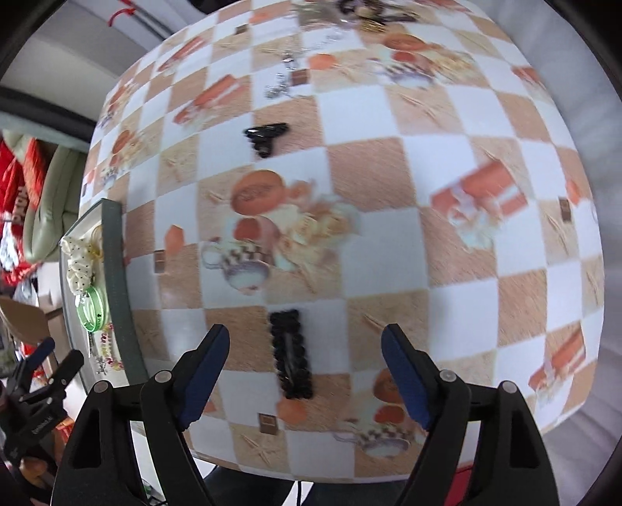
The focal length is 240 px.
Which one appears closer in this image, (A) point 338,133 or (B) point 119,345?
(A) point 338,133

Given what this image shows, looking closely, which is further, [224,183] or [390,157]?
[224,183]

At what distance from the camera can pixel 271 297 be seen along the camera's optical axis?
0.642 ft

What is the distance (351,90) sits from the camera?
0.178 metres

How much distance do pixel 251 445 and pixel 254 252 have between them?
203mm

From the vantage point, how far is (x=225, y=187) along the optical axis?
20.7cm

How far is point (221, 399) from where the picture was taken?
0.689 ft

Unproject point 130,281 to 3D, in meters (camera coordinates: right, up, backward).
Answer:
(-0.221, -0.020, -0.244)

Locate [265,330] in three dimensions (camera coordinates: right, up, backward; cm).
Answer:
(-3.4, -5.4, -19.7)

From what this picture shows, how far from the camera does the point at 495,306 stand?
150 mm

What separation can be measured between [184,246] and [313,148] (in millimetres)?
154

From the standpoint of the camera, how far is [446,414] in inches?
2.04

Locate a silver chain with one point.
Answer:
(281,81)

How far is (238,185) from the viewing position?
20.4 centimetres

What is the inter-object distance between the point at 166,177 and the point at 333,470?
0.363 m

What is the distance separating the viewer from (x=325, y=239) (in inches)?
7.29

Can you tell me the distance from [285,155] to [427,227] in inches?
5.20

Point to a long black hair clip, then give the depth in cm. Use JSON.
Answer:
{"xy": [292, 354], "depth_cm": 18.4}

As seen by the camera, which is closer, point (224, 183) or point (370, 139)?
point (370, 139)
